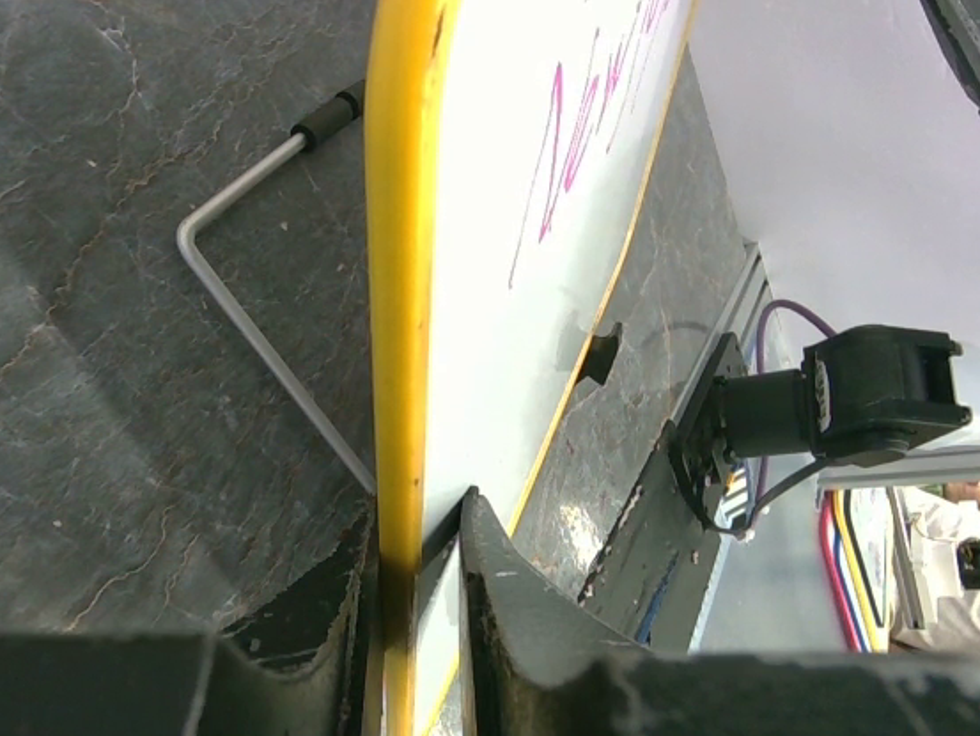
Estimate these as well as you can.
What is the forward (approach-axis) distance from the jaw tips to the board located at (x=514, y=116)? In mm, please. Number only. 5
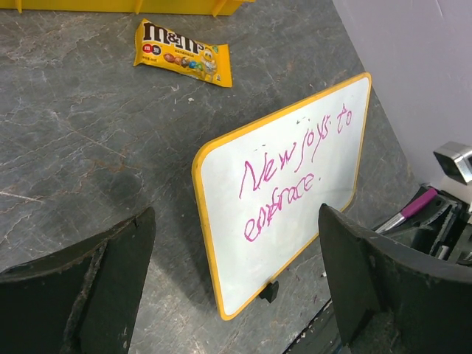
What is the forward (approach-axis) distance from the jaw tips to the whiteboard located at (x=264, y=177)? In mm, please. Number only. 97
